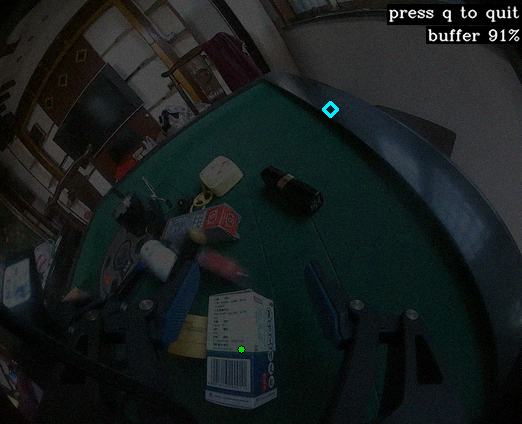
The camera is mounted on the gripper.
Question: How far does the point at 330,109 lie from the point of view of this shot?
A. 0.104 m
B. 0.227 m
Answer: B.

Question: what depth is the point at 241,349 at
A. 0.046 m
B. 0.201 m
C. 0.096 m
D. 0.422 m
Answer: C.

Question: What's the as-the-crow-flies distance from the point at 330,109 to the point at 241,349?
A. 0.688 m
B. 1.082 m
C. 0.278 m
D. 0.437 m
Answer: C.

